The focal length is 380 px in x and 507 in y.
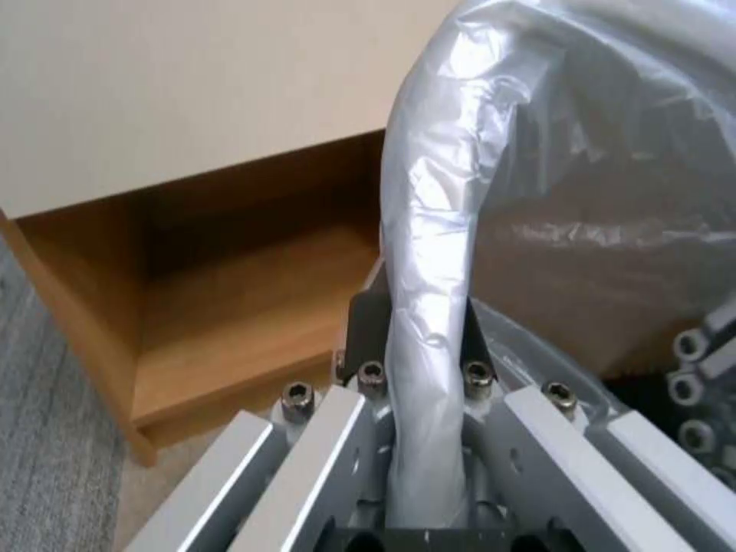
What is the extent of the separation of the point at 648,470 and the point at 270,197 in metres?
0.678

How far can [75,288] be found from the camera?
1.180 ft

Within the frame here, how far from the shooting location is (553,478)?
0.238ft

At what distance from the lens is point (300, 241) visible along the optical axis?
0.613m

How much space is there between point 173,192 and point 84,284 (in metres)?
0.280

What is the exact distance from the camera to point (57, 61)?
0.241m

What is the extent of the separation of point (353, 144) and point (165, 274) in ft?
1.155

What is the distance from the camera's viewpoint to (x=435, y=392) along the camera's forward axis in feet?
0.295

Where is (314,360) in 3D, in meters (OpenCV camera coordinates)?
(-0.070, 0.079, 0.480)

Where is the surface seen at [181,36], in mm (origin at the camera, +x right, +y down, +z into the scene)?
(-130, -124, 258)

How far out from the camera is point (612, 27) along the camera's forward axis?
0.123 meters

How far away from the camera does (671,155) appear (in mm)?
142

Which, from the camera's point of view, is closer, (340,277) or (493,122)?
(493,122)

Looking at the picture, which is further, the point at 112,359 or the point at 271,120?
the point at 112,359

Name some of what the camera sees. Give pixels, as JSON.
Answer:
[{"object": "garbage bag", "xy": [425, 307]}]

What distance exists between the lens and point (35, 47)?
0.769 feet

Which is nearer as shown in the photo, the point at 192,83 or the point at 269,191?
the point at 192,83

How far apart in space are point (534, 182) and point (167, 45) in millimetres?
247
